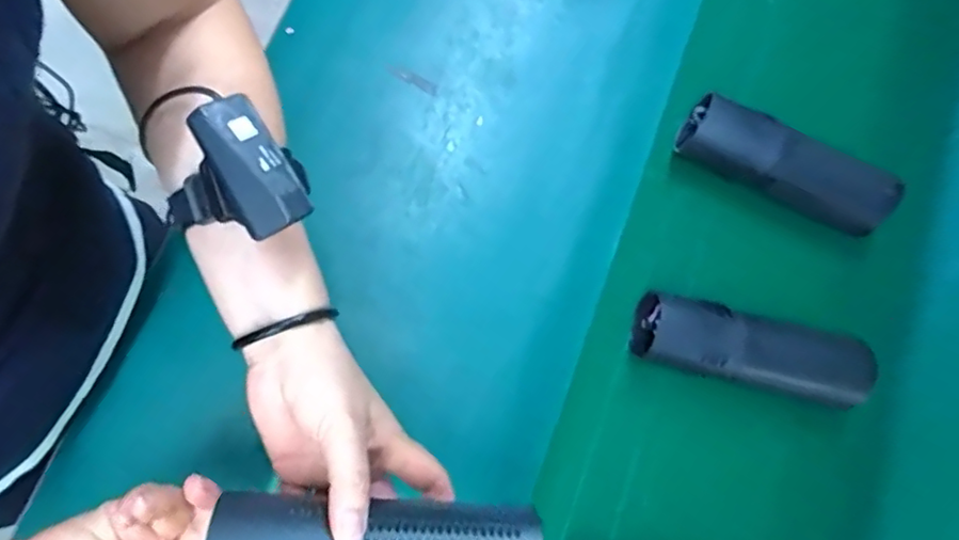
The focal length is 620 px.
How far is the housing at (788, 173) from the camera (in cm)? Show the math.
Edges: (687, 116), (890, 213)
Real span ~ 18.4 cm
Span in pixels = sqrt((890 - 687)**2 + (213 - 116)**2) = 225 px
Depth = focal length * real span / span in pixels = 620 * 18.4 / 225 = 50.7 cm
